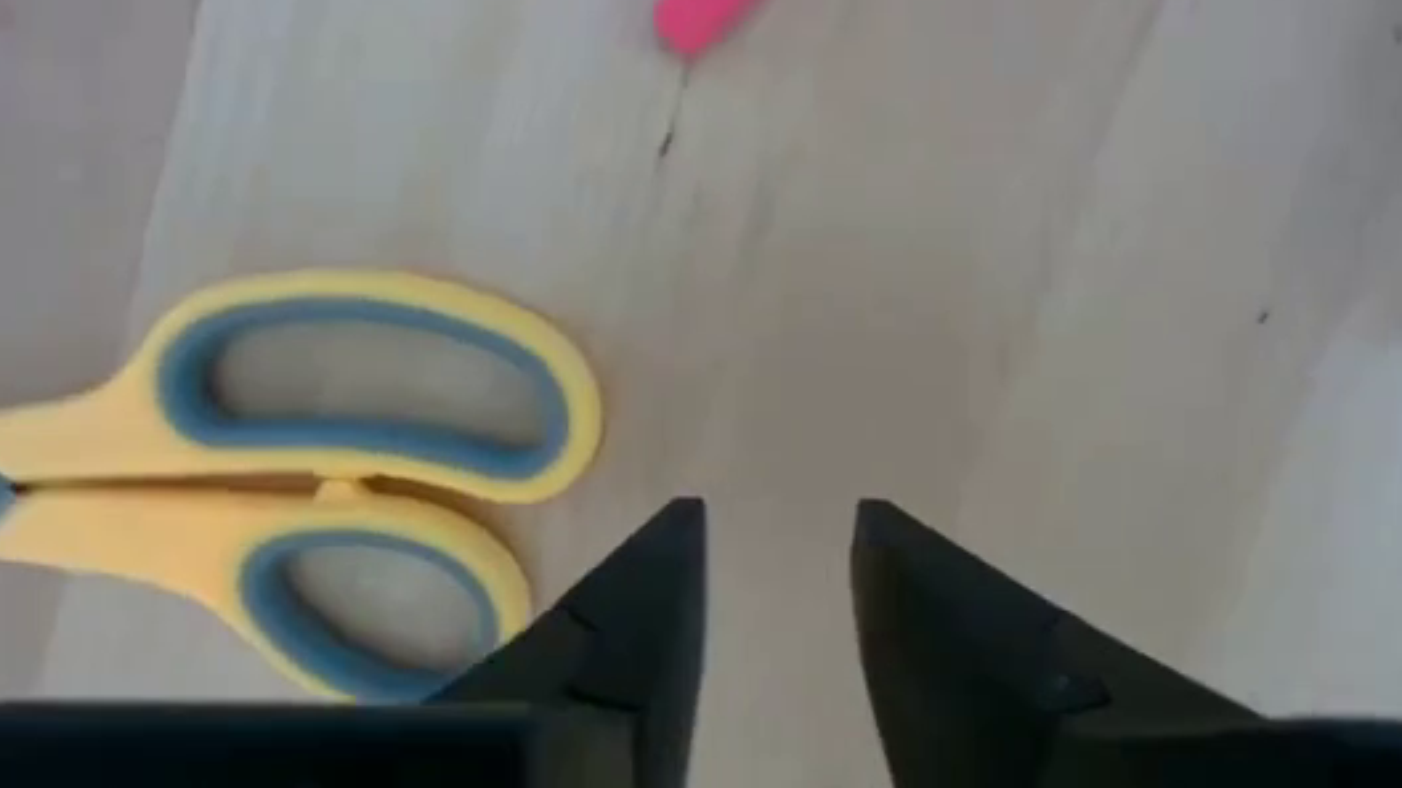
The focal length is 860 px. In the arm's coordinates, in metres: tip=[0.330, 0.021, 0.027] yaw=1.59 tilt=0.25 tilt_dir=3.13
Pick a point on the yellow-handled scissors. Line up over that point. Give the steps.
Yellow-handled scissors: pixel (139, 436)
Going straight down, the gripper lands at: (762, 488)
Offset right in the image ≈ -0.101 m
Offset up in the image ≈ 0.010 m
Image right, in the arm's axes = (cos(yaw), sin(yaw)) = (cos(1.59), sin(1.59)) = (-0.019, 1.000)
Image up, in the arm's axes = (-sin(yaw), cos(yaw)) = (-1.000, -0.019)
Move = offset right * image right + offset up * image up = -0.101 * (-0.019, 1.000) + 0.010 * (-1.000, -0.019) = (-0.008, -0.101) m
Target = tip + move = (0.330, 0.021) + (-0.008, -0.101) = (0.322, -0.080) m
Length of the move = sqrt((-0.008)^2 + (-0.101)^2) = 0.101 m
Already lined up (within 0.02 m)? 0.101 >= 0.02, so no
